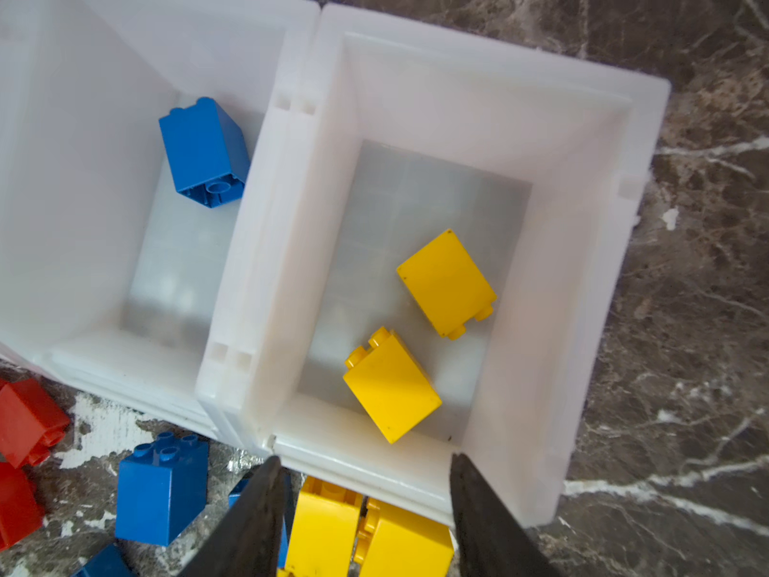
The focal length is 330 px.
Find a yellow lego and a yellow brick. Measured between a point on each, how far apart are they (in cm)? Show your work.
Yellow lego: pixel (449, 287), depth ≈ 15.4 cm
Yellow brick: pixel (327, 511), depth ≈ 16.1 cm
Difference across the image ≈ 12.0 cm
Depth difference = 16.1 - 15.4 = 0.7 cm
Distance = √(difference across the image² + depth difference²) = √(12.0² + 0.7²) = 12.0 cm
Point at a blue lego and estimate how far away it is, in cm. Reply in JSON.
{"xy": [202, 137], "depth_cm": 16.6}
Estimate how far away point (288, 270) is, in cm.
12.2
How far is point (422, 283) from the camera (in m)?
0.155
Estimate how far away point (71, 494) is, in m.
0.211
